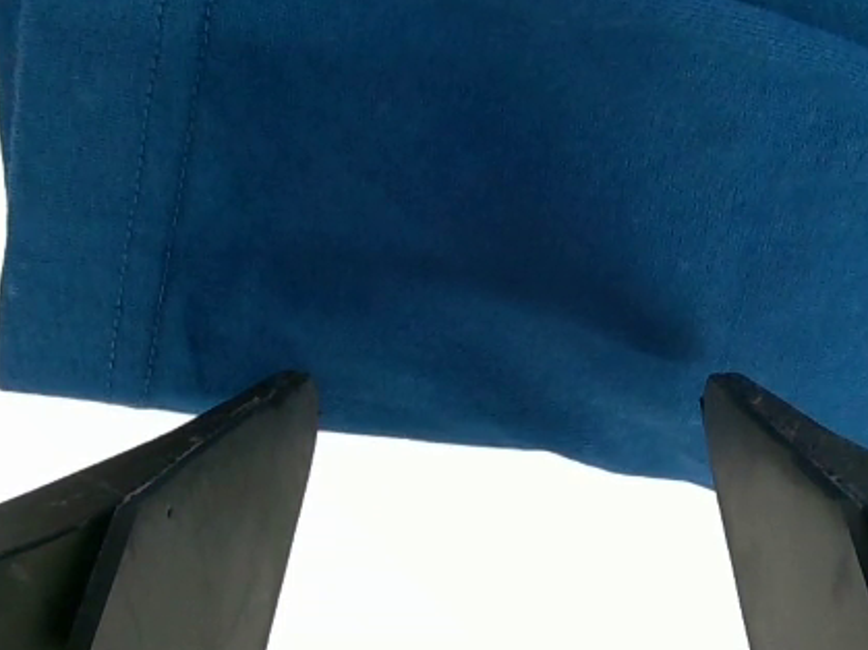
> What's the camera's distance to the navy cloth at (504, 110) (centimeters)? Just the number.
13.8
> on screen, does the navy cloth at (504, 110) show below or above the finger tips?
above
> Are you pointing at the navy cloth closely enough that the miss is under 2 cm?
no
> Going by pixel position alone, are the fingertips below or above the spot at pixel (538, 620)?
above
